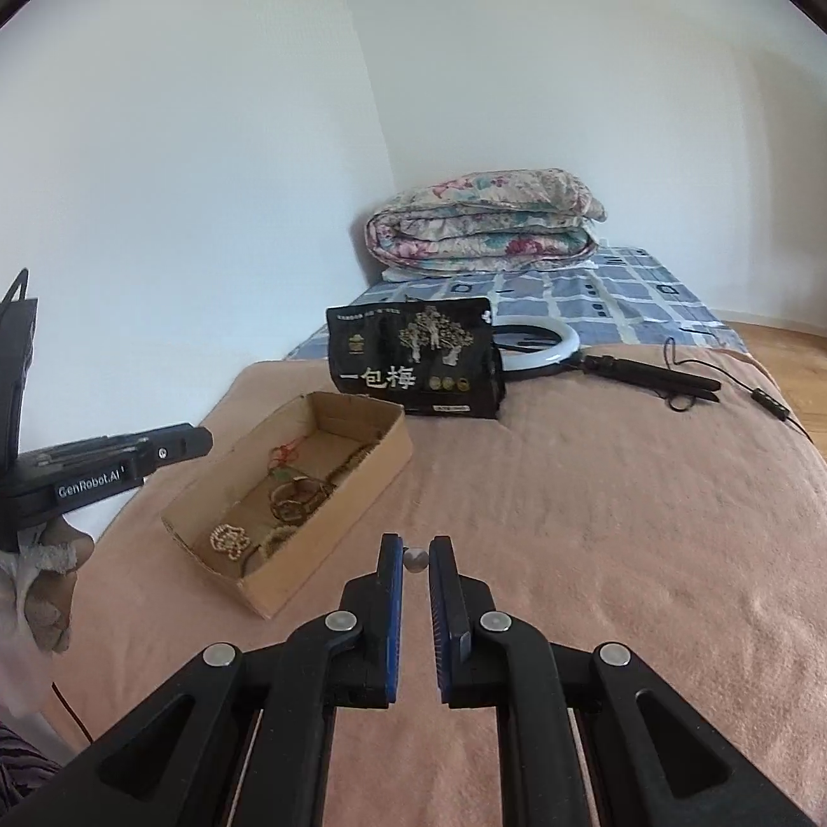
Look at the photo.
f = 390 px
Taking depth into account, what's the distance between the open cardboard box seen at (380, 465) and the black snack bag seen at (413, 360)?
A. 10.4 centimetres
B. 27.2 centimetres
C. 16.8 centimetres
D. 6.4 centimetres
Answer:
C
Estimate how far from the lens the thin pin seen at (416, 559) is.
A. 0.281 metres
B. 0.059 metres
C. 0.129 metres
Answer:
C
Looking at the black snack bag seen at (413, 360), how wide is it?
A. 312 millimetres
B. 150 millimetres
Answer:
B
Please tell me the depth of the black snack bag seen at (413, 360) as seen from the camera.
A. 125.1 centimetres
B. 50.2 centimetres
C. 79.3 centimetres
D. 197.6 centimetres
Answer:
B
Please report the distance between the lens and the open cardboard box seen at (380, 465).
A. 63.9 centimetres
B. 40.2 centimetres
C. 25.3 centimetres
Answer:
B
